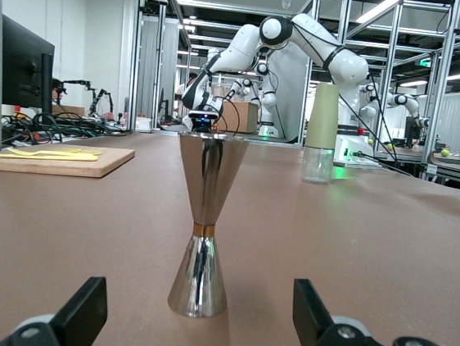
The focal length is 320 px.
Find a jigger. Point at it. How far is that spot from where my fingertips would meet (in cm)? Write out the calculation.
Where the fingertips would meet: at (201, 284), depth ≈ 16.4 cm
Jigger: at (212, 156), depth ≈ 18.7 cm
Forward = object depth - fingertip depth = 18.7 - 16.4 = 2.3 cm
Right of the fingertips ≈ 0.5 cm
Down from the fingertips ≈ -6.7 cm
Total distance = sqrt(forward^2 + right^2 + down^2) = sqrt(2.3^2 + 0.5^2 + (-6.7)^2) = 7.1 cm
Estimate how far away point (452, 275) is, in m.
0.304
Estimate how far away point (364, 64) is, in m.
1.034
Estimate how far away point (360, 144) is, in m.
1.184
